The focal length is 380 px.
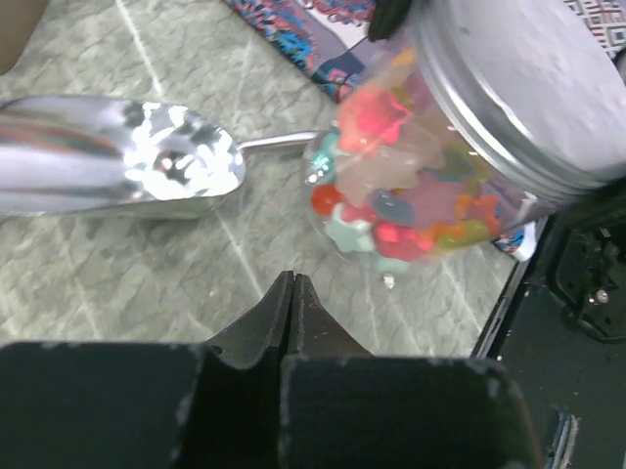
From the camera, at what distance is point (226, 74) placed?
24.8 cm

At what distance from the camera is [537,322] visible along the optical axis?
273mm

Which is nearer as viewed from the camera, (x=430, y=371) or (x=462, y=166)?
(x=430, y=371)

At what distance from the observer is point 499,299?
0.270m

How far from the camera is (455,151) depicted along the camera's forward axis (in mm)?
109

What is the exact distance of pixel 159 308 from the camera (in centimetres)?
19.0

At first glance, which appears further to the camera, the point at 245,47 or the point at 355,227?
the point at 245,47

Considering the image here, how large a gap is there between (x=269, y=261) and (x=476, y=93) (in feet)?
0.482

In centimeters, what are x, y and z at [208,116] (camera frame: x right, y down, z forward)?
(-6.3, -7.4, 23.4)

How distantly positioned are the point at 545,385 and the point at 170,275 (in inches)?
9.91

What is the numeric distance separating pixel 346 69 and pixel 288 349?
248 mm

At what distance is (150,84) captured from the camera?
0.744 feet

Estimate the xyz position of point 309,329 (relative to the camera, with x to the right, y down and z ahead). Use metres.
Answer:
(0.000, 0.022, 0.090)

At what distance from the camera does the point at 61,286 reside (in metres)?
0.178

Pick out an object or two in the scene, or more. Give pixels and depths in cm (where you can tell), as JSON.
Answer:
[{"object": "small glass jar", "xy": [391, 195]}, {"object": "shiny metal scoop", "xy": [147, 171], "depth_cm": 16.8}]

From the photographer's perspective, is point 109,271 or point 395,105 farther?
point 109,271

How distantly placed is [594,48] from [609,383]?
25.9 centimetres

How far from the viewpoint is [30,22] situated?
0.209 metres
